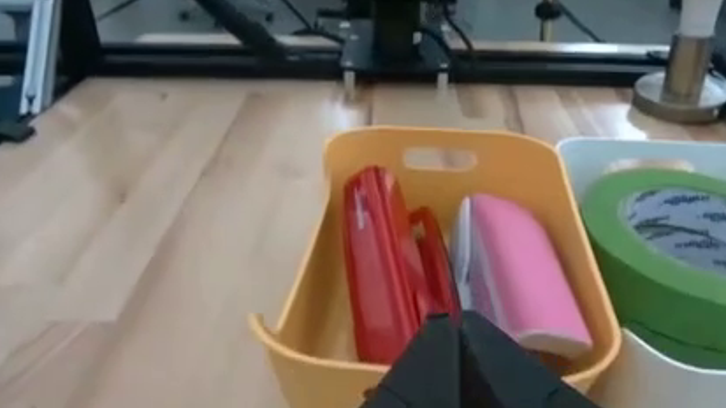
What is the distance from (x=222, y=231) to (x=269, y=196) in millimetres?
57

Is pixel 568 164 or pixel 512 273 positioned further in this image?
pixel 568 164

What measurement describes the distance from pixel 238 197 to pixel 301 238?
0.077m

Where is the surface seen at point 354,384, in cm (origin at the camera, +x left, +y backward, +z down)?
(0.3, -19.7, 6.3)

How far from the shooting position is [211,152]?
20.31 inches

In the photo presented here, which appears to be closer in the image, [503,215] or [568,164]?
[503,215]

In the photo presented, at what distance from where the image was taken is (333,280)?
32.7cm

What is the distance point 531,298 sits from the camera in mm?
218

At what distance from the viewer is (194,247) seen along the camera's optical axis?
391mm

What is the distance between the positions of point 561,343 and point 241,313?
0.197 meters

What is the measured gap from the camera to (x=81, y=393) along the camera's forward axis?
285 mm

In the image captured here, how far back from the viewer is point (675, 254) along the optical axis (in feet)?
0.817

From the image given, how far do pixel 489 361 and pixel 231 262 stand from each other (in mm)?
315

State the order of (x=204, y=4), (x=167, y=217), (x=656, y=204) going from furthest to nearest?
(x=204, y=4) → (x=167, y=217) → (x=656, y=204)

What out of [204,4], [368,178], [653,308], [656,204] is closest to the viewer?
[653,308]

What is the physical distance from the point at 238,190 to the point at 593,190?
273 millimetres

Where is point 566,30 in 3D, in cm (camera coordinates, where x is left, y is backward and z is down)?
(-133.7, -370.8, -112.9)

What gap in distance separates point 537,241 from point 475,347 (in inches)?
7.58

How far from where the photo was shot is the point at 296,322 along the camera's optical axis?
255 mm

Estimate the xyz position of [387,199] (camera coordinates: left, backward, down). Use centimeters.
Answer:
(-1.4, -30.7, -0.2)

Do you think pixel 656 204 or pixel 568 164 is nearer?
pixel 656 204

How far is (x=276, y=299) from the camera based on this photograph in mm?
345

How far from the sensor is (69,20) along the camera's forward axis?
656 millimetres
